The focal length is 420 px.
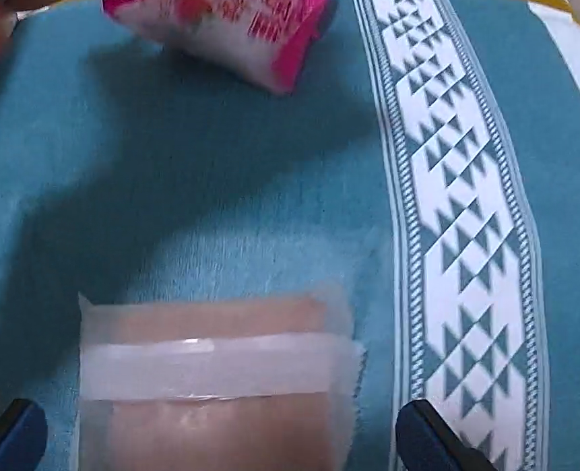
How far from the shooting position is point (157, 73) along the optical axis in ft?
0.760

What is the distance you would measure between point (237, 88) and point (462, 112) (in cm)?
12.8

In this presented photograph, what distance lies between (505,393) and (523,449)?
28 millimetres

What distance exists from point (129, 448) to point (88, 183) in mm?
136

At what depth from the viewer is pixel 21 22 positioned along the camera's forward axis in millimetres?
274

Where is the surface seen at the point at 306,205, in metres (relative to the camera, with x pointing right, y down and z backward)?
(0.008, -0.014, -0.189)

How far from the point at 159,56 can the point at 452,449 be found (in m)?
0.257

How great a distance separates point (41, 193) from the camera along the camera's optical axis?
19.8 cm

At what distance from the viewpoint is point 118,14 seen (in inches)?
7.45

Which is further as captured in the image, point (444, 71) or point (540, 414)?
point (444, 71)

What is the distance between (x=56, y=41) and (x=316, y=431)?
0.313m

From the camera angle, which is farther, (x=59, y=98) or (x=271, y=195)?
(x=59, y=98)

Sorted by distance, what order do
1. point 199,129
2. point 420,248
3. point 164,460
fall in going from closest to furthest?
point 164,460
point 420,248
point 199,129

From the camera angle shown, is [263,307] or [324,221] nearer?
[263,307]

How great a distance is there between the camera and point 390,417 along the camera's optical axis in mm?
150

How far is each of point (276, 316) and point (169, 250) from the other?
59 mm

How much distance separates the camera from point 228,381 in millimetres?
148

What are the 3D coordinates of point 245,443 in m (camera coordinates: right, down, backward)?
(-0.015, 0.076, -0.138)

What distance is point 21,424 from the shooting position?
79mm

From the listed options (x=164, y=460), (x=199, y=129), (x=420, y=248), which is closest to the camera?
(x=164, y=460)

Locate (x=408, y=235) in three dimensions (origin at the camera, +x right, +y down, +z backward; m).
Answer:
(0.054, -0.001, -0.182)

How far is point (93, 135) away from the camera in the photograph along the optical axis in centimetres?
21.2

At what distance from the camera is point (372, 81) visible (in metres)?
0.224
